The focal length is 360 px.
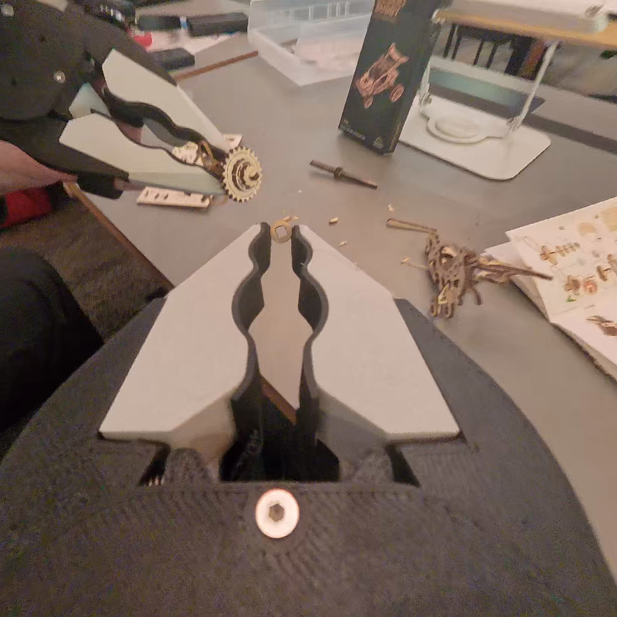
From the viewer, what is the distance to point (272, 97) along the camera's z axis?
59.5cm

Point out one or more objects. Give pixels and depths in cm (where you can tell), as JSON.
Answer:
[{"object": "book stand", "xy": [471, 131], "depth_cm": 52.1}, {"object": "black product box", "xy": [387, 65], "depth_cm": 43.0}, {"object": "open instruction booklet", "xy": [616, 299], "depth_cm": 35.0}, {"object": "small wooden ring", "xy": [280, 233]}, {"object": "dark wooden axle", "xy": [340, 175], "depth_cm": 45.0}, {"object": "gear assembly", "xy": [242, 175], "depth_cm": 21.4}]

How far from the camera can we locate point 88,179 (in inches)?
8.30

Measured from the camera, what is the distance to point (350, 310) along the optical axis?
9.2 centimetres

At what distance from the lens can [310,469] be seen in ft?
0.884

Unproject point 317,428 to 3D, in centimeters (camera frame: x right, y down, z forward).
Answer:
(0.1, 2.4, 7.9)

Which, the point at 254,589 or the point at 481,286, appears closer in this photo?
the point at 254,589

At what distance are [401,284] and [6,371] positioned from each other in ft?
1.045

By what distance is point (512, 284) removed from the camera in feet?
1.188

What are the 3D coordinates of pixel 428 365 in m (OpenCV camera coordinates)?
(0.025, 0.011, 0.081)

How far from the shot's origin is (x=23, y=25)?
170mm

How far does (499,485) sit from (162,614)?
0.165 ft

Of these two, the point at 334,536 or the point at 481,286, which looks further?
the point at 481,286

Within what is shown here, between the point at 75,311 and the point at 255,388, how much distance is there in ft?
1.070

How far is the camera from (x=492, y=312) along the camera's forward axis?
1.121 ft

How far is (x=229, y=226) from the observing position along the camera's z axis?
394mm

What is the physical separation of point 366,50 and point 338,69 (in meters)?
0.232
